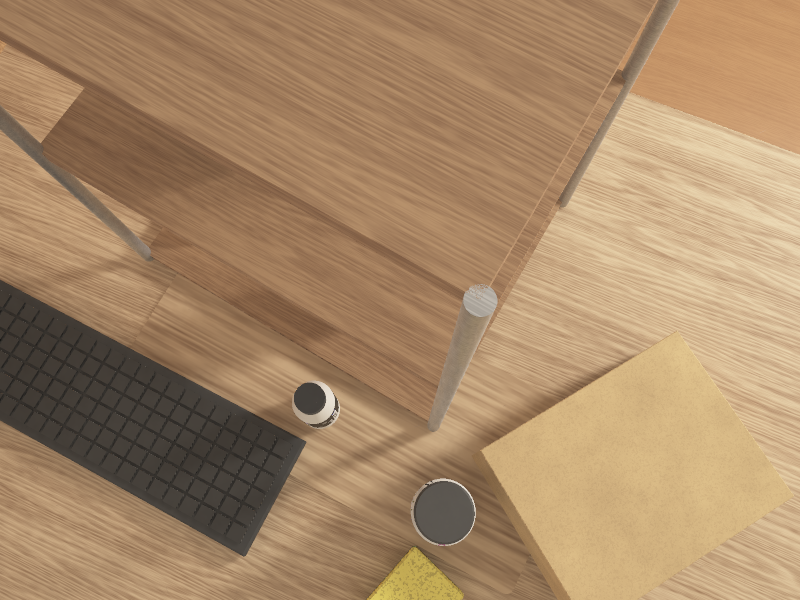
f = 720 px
Input: How much is the width of the jar at x=443, y=512?
Output: It measures about 5.8 centimetres.
Input: Does the keyboard or the jar at x=443, y=512 sit farther from the camera?
Output: The keyboard is further away.
